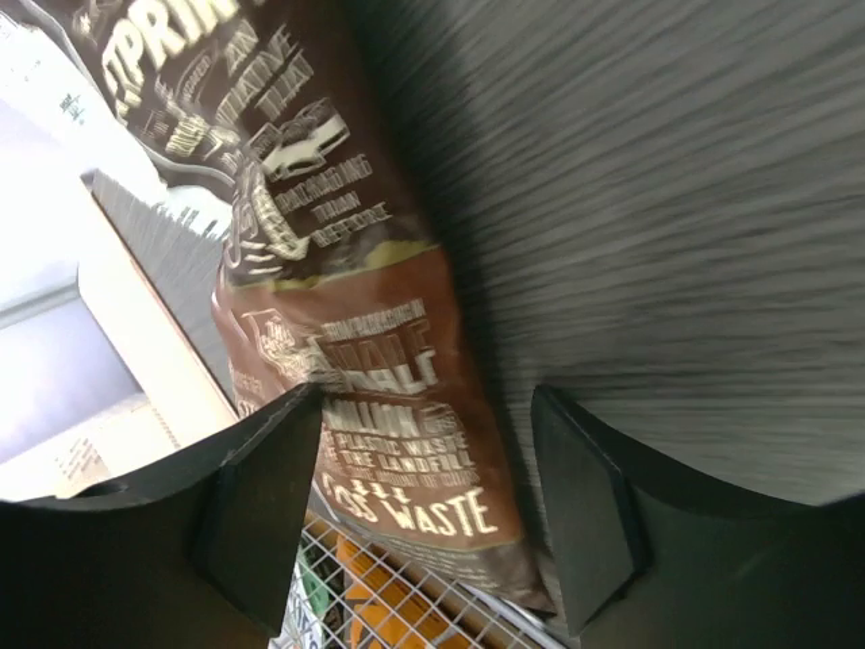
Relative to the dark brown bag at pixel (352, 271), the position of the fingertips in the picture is lower.
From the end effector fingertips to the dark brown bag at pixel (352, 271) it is 4.5 cm.
